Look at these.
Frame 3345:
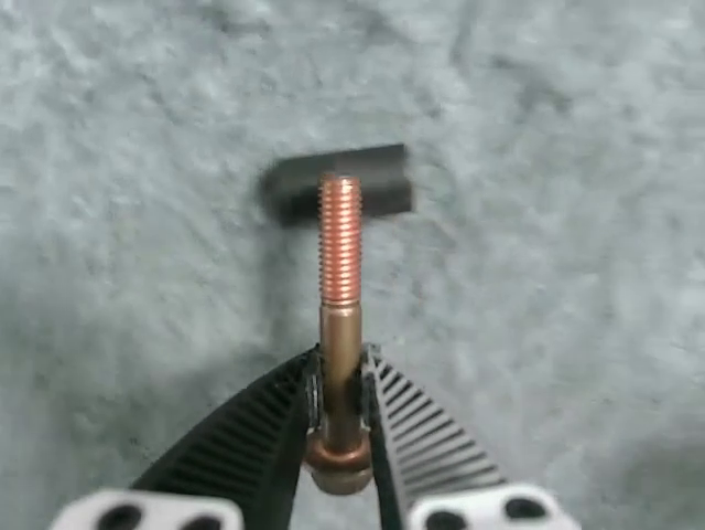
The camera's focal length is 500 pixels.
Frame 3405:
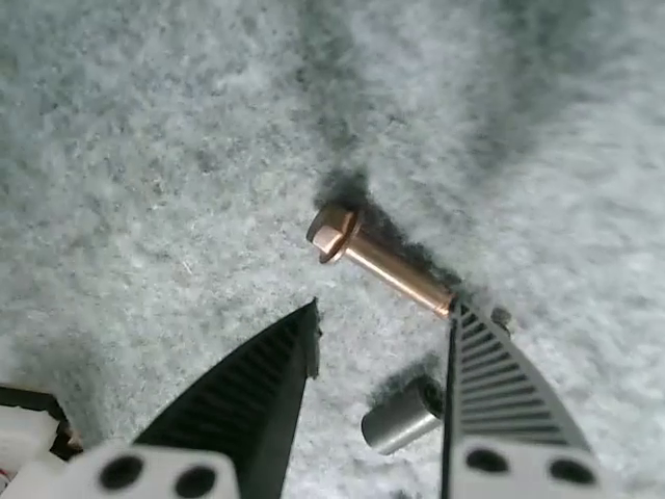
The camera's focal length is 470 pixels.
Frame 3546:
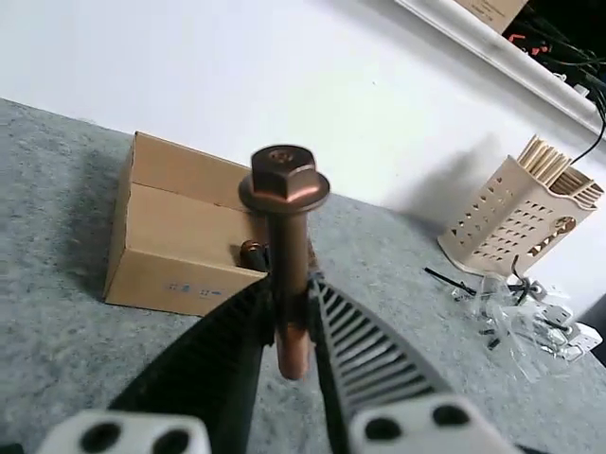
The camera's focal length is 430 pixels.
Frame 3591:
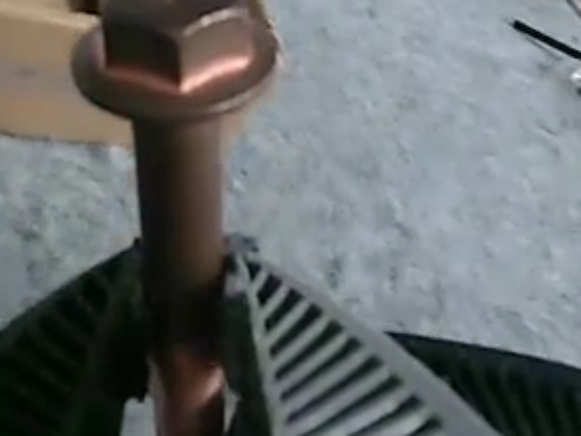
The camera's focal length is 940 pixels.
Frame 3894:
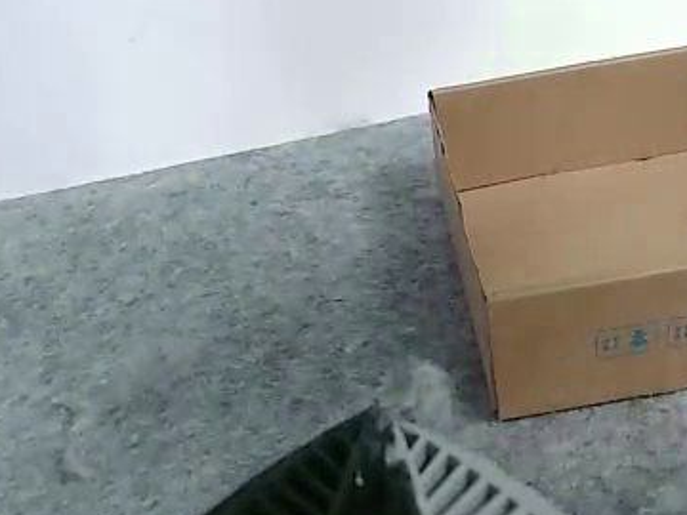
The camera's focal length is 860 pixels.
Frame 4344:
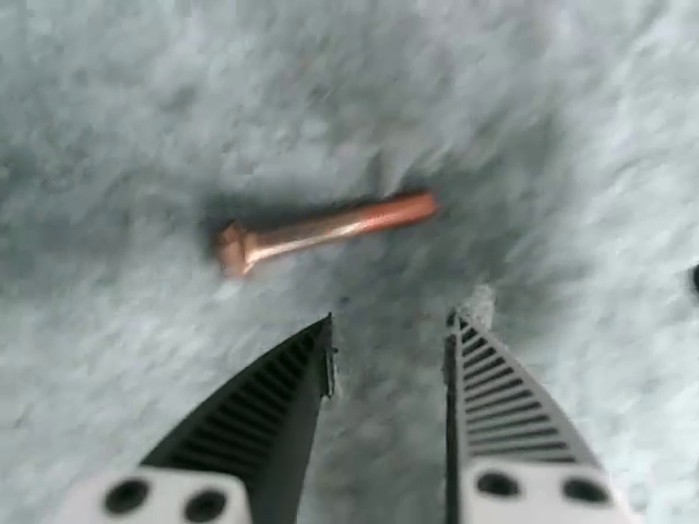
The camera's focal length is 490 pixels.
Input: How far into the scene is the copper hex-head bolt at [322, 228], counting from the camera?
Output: 15.9 centimeters
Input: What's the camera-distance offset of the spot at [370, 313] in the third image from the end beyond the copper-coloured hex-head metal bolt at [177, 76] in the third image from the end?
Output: 23.9 centimeters
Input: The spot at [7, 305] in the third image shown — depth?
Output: 24.5 centimeters
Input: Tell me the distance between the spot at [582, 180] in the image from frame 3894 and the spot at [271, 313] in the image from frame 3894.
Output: 15.0 centimeters
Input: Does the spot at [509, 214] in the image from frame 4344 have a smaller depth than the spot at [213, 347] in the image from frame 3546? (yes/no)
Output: no
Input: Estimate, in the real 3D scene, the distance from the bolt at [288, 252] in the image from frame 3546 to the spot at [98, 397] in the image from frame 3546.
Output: 18.5 centimeters
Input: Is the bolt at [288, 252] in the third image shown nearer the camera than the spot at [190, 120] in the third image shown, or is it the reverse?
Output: the bolt at [288, 252] in the third image shown
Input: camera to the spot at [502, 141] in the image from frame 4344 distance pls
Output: 17.8 centimeters
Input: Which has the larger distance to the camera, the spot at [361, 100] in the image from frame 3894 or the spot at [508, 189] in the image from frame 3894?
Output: the spot at [361, 100] in the image from frame 3894
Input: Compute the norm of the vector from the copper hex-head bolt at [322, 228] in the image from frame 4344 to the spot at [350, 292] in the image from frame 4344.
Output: 2.6 centimeters
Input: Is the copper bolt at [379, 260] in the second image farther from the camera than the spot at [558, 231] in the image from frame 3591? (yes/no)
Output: no
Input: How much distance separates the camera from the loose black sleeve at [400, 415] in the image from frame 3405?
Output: 17.2 centimeters
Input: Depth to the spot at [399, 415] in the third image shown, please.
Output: 7.8 centimeters
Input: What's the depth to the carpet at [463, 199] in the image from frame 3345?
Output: 14.0 centimeters
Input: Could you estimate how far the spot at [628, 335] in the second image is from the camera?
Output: 14.8 centimeters
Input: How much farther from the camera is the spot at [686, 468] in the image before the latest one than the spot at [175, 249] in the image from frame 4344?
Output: 9.0 centimeters
